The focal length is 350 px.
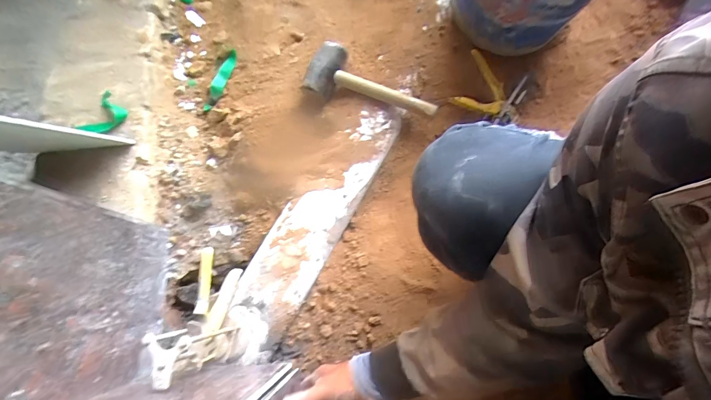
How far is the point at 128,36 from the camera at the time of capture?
0.779m

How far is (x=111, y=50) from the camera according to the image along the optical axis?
74.9 centimetres

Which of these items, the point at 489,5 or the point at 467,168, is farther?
the point at 489,5

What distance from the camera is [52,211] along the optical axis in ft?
1.293

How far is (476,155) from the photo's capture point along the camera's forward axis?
1.030ft

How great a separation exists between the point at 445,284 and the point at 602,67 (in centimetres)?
65.3

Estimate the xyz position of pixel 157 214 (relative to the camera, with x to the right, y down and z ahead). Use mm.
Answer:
(-417, 30, 731)

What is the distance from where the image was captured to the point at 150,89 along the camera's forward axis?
771mm

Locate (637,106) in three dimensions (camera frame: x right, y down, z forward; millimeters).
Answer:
(157, -52, 193)

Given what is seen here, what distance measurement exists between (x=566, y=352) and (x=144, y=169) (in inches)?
30.26

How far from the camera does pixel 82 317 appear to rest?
1.397 ft

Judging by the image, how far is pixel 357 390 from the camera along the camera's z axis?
47.2 centimetres

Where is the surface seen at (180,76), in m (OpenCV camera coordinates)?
(-0.417, -0.294, 0.828)

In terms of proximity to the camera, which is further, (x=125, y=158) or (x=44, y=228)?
(x=125, y=158)

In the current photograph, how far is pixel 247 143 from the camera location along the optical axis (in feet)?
2.353

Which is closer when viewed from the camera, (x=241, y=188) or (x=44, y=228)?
(x=44, y=228)

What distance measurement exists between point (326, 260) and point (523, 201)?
0.429 m

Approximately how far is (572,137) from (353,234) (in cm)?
47.7

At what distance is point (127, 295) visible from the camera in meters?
0.511

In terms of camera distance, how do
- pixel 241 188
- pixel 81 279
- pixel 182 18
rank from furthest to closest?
pixel 182 18, pixel 241 188, pixel 81 279

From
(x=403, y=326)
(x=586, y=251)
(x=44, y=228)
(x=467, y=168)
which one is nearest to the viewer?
(x=586, y=251)

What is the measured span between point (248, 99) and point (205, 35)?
24.5 centimetres

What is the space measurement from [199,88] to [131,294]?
499 mm
